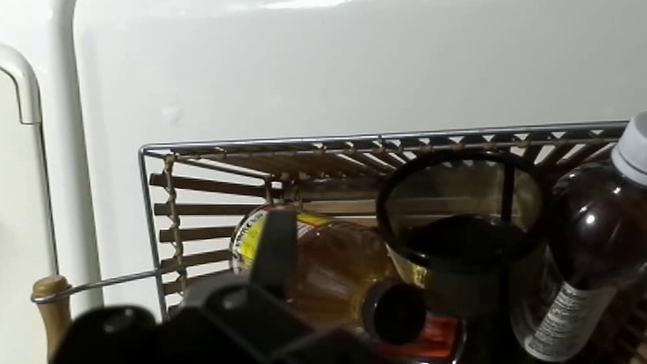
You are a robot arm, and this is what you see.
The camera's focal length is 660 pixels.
white-capped dark bottle visible? Reply YES or NO.
YES
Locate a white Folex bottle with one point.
No white Folex bottle visible
